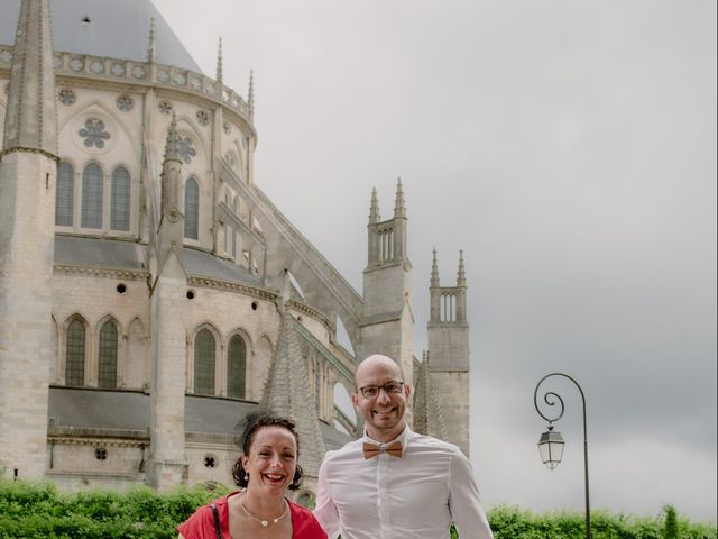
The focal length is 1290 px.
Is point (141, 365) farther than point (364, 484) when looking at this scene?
Yes

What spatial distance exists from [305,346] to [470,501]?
34.3 m

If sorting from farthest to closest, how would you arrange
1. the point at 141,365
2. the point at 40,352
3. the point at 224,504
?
1. the point at 141,365
2. the point at 40,352
3. the point at 224,504

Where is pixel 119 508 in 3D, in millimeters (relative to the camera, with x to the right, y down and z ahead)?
(-5323, 5298, 28672)

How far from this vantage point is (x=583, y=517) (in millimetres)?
29875

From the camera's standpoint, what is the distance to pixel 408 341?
39594mm

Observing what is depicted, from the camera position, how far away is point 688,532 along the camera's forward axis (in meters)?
29.7

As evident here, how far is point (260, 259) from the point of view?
44031mm

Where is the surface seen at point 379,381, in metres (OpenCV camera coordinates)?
(0.10, 0.54, 6.23)

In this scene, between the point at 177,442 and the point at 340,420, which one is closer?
the point at 177,442

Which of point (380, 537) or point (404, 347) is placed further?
point (404, 347)

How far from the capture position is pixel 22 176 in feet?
106

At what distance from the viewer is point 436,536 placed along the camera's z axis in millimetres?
6383

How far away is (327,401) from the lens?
141 ft

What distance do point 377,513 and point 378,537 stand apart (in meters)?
0.11

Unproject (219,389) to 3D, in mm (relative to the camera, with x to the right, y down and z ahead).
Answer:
(-4303, 3681, 39750)

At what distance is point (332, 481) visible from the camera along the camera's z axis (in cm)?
662

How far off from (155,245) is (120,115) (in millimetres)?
7927

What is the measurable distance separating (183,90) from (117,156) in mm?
3577

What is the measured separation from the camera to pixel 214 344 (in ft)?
132

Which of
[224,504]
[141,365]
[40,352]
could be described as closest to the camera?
[224,504]

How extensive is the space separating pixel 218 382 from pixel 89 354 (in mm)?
4036

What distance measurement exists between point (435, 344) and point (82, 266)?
543 inches
